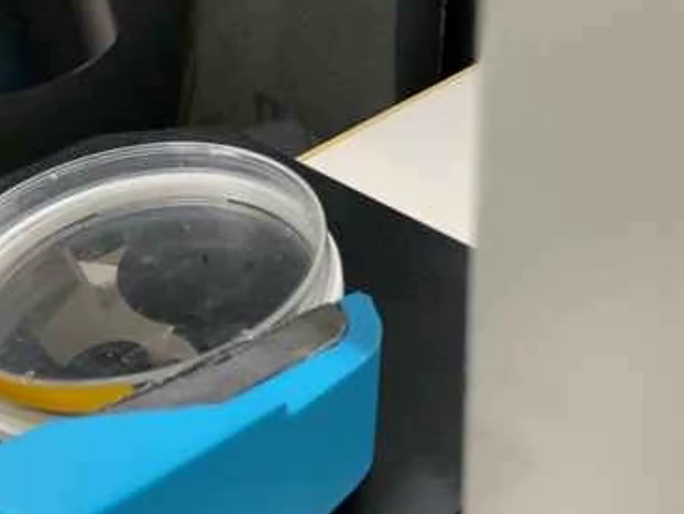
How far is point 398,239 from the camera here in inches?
9.29

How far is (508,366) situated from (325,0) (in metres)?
0.856

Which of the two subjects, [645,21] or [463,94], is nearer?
[645,21]

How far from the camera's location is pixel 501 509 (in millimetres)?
69

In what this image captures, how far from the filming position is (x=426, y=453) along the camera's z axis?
0.593 feet

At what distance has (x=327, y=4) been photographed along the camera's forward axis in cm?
87.2

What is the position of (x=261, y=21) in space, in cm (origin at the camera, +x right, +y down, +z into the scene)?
(-7.9, -23.2, 82.5)

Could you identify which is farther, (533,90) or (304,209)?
(304,209)

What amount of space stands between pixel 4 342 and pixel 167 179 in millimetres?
67

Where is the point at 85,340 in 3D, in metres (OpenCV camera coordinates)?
(-0.061, 0.020, 0.204)

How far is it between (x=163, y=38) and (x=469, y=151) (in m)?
0.310

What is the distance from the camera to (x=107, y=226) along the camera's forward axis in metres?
0.237

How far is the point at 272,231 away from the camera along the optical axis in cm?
23.0

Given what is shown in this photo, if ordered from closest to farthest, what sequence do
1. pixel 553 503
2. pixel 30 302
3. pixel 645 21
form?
pixel 645 21, pixel 553 503, pixel 30 302

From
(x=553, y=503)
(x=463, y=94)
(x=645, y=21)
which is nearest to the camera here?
(x=645, y=21)

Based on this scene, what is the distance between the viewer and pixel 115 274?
0.730ft

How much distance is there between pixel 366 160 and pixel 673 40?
596 mm

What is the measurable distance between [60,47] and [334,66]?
793 millimetres

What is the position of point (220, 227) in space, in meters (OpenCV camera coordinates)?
(-0.034, -0.008, 0.235)

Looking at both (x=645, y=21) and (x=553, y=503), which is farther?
(x=553, y=503)

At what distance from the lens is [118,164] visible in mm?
243

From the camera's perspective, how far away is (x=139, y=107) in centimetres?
77.6
